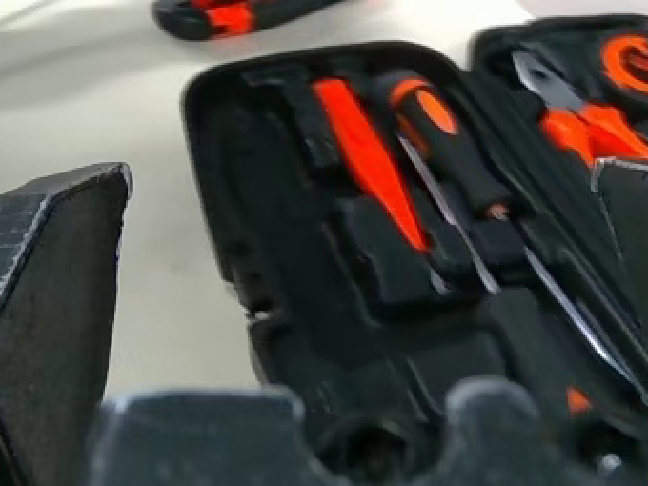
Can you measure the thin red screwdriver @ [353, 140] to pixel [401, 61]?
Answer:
2.6 inches.
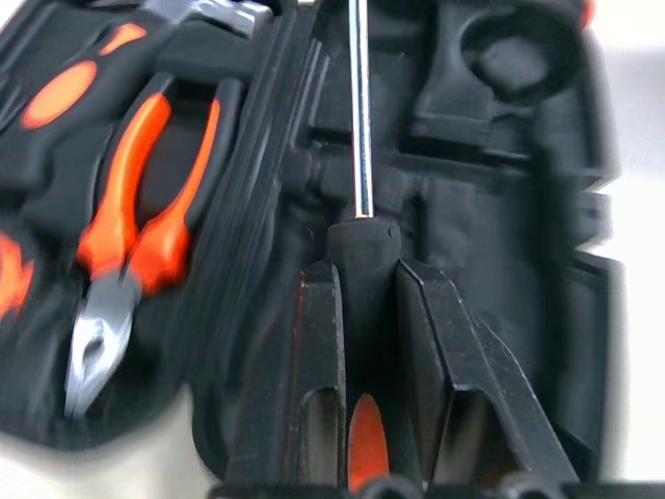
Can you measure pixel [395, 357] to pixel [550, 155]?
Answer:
5.4 inches.
